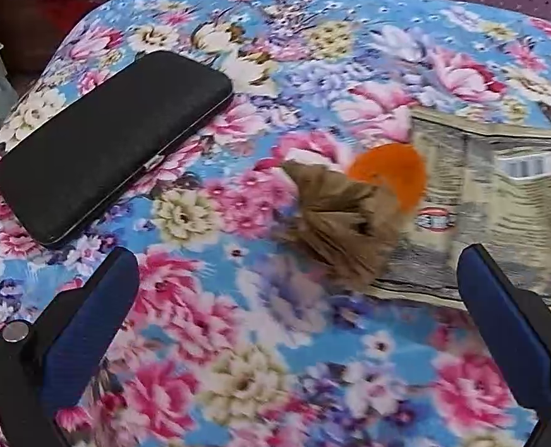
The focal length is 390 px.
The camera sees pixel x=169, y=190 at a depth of 198 mm.
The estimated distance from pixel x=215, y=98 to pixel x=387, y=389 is 184 mm.
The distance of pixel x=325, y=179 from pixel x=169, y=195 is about 89 mm.
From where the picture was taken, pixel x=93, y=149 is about 200 mm away.
